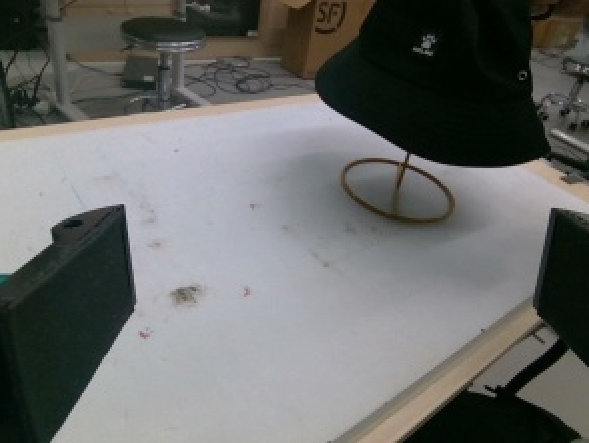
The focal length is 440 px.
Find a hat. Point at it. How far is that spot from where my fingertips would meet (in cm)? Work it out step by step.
Where the fingertips would meet: pixel (327, 231), depth ≈ 11.4 cm
Hat: pixel (427, 79), depth ≈ 43.6 cm
Ahead = object depth − fingertip depth = 43.6 − 11.4 = 32.2 cm
Right of the fingertips ≈ 12.8 cm
Down from the fingertips ≈ -13.1 cm
Total distance = √(ahead² + right² + down²) = √(32.2² + 12.8² + (-13.1)²) = 37.0 cm
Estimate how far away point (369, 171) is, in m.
0.64
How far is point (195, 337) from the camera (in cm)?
35.1
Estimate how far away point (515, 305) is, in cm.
44.8
